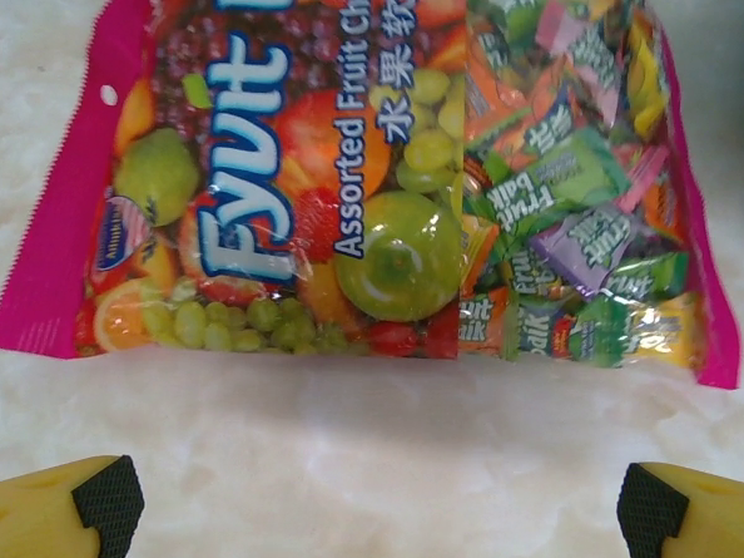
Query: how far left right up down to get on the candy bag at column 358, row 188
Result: left by 7 millimetres / up by 35 millimetres
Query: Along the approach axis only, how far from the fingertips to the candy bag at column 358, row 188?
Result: 92 millimetres
